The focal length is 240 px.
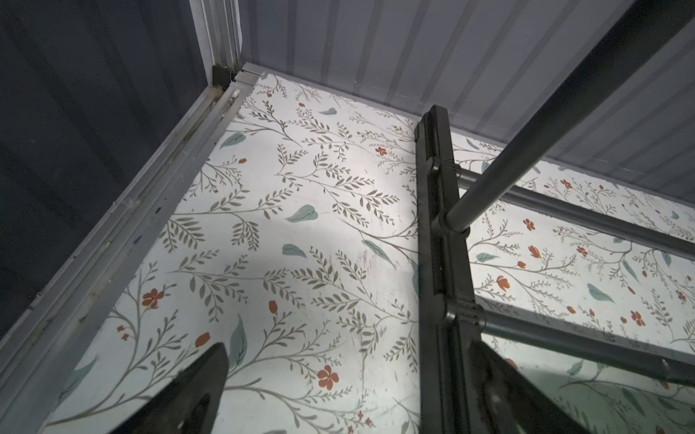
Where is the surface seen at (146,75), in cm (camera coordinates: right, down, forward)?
(-21.3, -14.0, 25.7)

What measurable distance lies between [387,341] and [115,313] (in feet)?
0.64

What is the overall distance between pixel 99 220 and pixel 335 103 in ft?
0.98

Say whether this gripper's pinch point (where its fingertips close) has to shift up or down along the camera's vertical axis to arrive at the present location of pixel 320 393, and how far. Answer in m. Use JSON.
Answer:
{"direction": "down", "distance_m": 0.065}

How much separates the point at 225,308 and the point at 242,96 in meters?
0.25

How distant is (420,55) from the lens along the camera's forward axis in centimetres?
35.6

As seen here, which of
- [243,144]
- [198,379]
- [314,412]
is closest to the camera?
[198,379]

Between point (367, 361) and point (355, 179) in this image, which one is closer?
point (367, 361)

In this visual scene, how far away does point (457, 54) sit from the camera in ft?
1.14

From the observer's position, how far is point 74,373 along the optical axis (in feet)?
0.48

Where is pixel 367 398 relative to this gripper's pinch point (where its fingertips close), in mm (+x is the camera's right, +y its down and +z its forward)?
(14, 71, 79)

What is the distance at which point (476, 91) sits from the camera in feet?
1.26

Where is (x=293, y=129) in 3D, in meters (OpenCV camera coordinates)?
(-0.067, -0.101, 0.302)

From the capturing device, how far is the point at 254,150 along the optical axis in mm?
270

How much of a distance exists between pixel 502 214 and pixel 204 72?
45.6 centimetres

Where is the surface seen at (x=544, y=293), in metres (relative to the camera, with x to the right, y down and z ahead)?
(0.214, 0.078, 0.263)

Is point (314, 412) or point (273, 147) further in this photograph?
point (273, 147)

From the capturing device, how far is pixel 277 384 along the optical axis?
0.17m

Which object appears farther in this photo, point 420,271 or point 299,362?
point 420,271

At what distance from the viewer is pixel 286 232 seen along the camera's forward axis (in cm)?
22.8

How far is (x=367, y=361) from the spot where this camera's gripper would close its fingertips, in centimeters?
10.7

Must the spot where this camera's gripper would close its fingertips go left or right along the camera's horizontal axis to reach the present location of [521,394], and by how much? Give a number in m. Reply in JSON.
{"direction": "right", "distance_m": 0.049}

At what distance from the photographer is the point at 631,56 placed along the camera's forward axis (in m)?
0.11

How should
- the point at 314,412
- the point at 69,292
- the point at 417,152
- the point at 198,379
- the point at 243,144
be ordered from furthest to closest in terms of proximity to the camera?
the point at 417,152 > the point at 243,144 > the point at 69,292 > the point at 314,412 > the point at 198,379

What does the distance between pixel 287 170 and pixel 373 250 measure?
124 mm

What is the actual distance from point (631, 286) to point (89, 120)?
60.3 cm

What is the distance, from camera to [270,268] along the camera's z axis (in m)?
0.21
